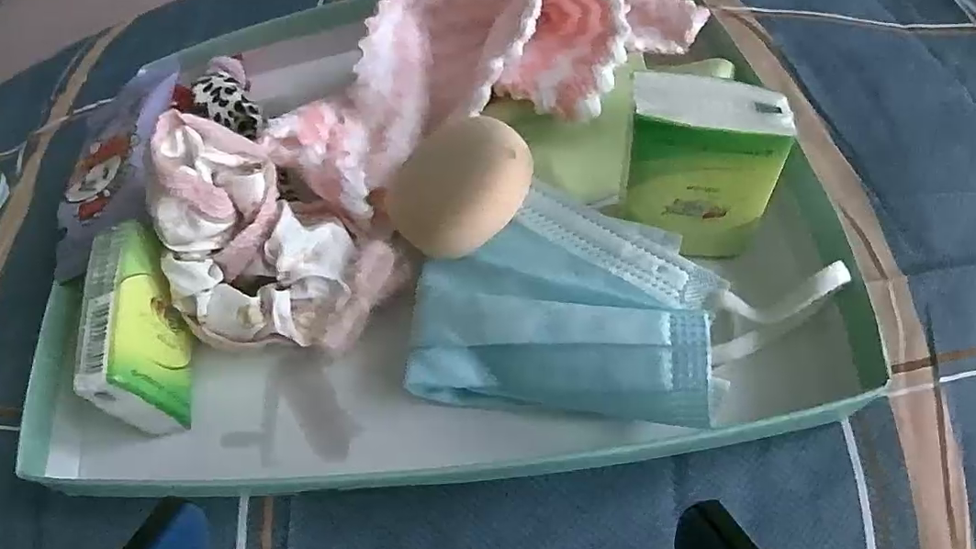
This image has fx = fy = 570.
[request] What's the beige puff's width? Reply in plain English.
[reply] My estimate is 4.8 cm.
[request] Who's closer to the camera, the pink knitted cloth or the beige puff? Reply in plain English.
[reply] Closer: the beige puff
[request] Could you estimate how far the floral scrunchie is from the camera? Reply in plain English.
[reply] Somewhere near 17.6 cm.
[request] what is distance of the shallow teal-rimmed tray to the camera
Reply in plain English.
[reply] The camera is 15.4 cm from the shallow teal-rimmed tray.
